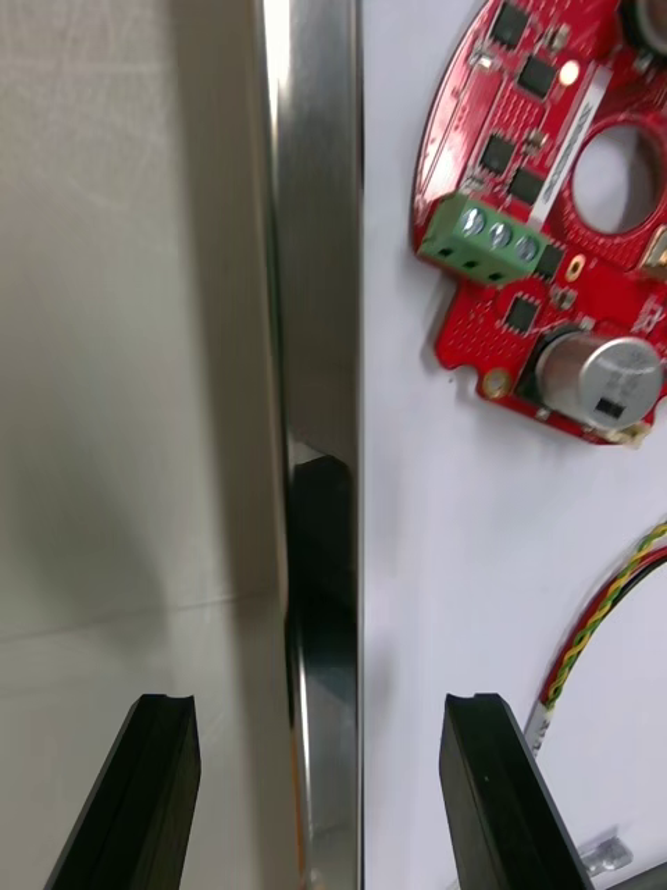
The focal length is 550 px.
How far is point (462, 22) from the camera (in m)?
0.090
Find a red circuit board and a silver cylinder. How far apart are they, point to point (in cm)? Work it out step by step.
Red circuit board: pixel (612, 288), depth ≈ 10.8 cm
Silver cylinder: pixel (594, 381), depth ≈ 9.6 cm
Offset across the image ≈ 2.2 cm
Depth offset = 10.8 - 9.6 = 1.2 cm
Distance = sqrt(offset across the image^2 + depth offset^2) = sqrt(2.2^2 + 1.2^2) = 2.5 cm
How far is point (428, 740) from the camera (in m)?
0.150
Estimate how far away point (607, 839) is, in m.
0.197
